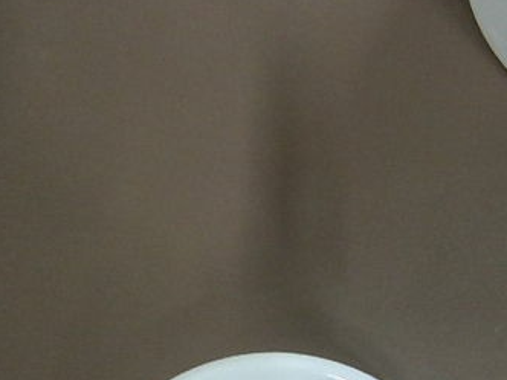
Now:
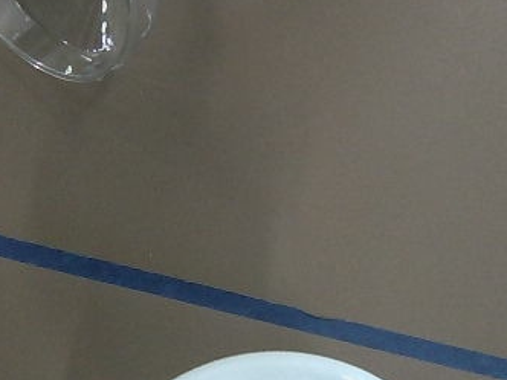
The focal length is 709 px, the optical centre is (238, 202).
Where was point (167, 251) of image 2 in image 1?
out of view
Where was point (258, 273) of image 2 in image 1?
out of view
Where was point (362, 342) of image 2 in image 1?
out of view
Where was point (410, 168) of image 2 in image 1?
out of view
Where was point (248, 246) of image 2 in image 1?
out of view
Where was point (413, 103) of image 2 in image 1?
out of view
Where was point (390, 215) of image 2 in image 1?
out of view
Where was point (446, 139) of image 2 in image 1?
out of view
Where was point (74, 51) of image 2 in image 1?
out of view
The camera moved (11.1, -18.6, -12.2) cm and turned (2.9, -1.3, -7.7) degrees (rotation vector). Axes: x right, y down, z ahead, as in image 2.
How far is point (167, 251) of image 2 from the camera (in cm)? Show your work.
Match in image 1: out of view, so can't triangulate
Estimated depth ≈ 32.9 cm
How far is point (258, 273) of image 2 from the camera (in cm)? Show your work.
Match in image 1: out of view, so can't triangulate
Estimated depth ≈ 32.7 cm
